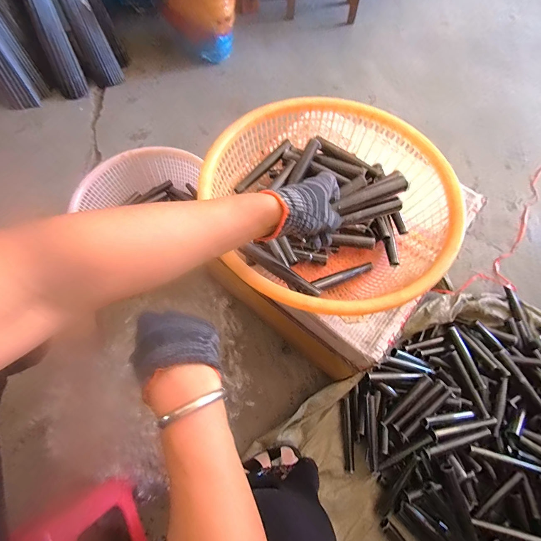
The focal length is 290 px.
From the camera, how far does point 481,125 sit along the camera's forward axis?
1.09 meters

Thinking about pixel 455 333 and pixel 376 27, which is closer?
pixel 455 333

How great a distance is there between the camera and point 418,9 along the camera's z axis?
55.01 inches

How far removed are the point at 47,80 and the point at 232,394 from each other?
133.8cm

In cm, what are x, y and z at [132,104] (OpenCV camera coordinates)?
(-53.0, -63.8, 110.2)

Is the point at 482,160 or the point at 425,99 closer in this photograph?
the point at 482,160

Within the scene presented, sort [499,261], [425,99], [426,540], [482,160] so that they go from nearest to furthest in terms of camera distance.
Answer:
[426,540] < [499,261] < [482,160] < [425,99]

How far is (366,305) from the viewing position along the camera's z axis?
36.6cm

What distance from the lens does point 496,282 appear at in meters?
0.82

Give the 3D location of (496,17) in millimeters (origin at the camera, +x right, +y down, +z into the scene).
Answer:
(1107, -1237, 1403)

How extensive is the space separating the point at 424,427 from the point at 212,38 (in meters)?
1.43

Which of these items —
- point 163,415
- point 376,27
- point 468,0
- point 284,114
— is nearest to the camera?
point 163,415

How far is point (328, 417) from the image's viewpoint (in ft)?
2.22

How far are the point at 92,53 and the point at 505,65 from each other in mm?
1724

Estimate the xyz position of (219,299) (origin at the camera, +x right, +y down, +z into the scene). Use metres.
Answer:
(-0.138, 0.078, 0.773)

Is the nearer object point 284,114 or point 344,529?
point 284,114

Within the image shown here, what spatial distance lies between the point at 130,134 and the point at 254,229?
0.99m

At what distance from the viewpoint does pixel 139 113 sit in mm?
1080

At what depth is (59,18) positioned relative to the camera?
1.01 meters

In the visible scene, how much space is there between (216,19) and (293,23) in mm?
474

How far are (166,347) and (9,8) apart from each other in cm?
148.4

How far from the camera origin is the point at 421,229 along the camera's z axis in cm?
50.0

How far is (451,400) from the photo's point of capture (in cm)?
64.0
